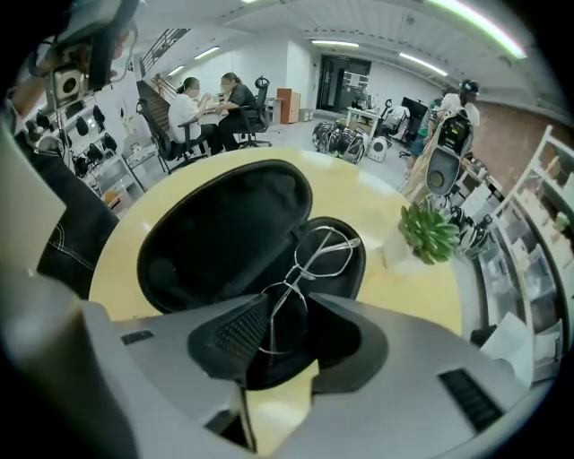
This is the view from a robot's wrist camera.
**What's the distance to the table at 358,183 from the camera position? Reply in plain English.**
That's 243 millimeters.

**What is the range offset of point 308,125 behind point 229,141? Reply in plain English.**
Approximately 1607 millimeters.

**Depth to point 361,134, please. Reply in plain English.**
Depth: 1508 millimeters.

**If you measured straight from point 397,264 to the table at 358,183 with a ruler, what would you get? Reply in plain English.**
Around 178 millimeters.

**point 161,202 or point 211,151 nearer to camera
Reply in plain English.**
Going with point 161,202.

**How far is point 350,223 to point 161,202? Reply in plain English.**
Best guess: 317 millimeters.

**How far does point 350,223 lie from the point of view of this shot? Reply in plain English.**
About 178 millimeters.

